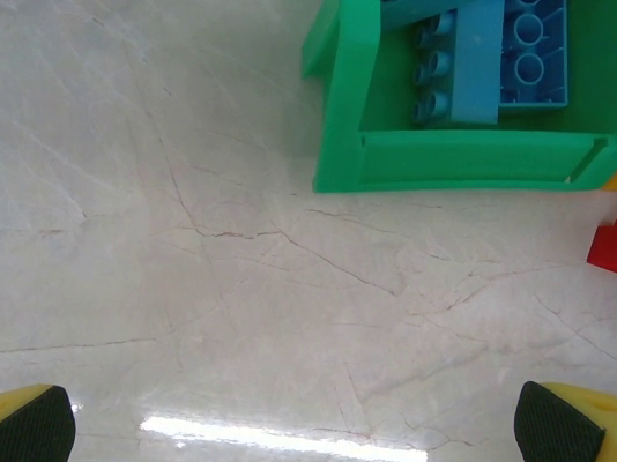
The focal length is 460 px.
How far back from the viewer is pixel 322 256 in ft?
0.66

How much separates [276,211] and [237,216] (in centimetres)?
1.7

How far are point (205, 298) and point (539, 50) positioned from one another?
176 millimetres

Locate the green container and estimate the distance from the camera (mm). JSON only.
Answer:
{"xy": [459, 155], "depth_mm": 167}

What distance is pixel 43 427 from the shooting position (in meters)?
0.08

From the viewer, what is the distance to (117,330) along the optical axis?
0.19 metres

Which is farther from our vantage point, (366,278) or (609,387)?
(609,387)

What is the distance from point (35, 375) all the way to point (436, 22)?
21.6 centimetres

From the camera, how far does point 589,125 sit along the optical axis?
180mm

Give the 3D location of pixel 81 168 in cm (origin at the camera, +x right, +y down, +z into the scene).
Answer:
(-9.4, -2.6, 18.3)

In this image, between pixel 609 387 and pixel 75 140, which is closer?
pixel 75 140

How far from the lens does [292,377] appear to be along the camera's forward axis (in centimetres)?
20.1

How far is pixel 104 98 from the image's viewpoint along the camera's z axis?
0.604 ft

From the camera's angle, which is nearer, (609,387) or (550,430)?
(550,430)

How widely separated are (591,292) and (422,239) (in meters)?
0.09

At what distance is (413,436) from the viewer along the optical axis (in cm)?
21.2

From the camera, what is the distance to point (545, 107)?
0.630ft

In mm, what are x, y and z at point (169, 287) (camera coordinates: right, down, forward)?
(-59, 24, 191)
